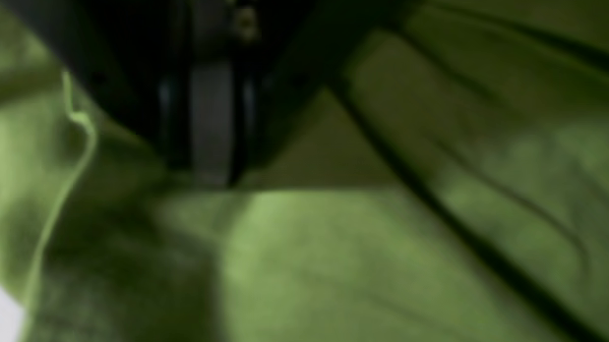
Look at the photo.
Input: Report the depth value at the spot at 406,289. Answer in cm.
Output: 12.1
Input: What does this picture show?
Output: A blurry close-up of wrinkled green material, with a dark gripper reaching in from the top of the view.
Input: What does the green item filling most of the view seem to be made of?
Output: It seems to be made of fabric.
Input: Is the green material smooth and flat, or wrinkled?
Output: It is wrinkled, with visible creases and folds.
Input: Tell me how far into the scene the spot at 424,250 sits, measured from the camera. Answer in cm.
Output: 12.3
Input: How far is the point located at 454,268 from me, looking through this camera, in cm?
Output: 12.3
